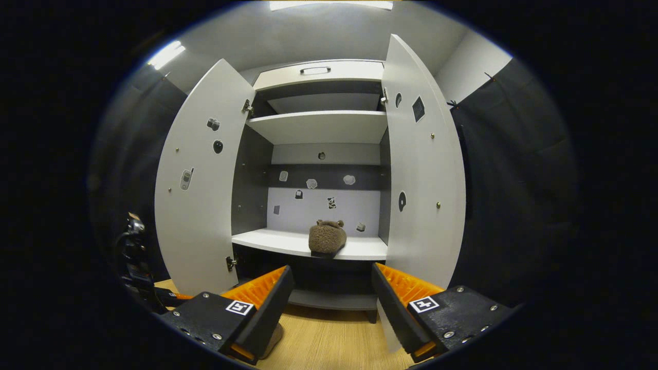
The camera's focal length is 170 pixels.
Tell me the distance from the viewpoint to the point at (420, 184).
23.1 cm
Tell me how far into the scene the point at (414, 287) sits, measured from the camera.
8.9 cm
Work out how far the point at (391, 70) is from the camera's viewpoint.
30.1 cm
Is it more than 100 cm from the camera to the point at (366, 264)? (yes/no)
no
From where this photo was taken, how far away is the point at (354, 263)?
64.2 cm
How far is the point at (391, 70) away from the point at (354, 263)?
80.4 cm
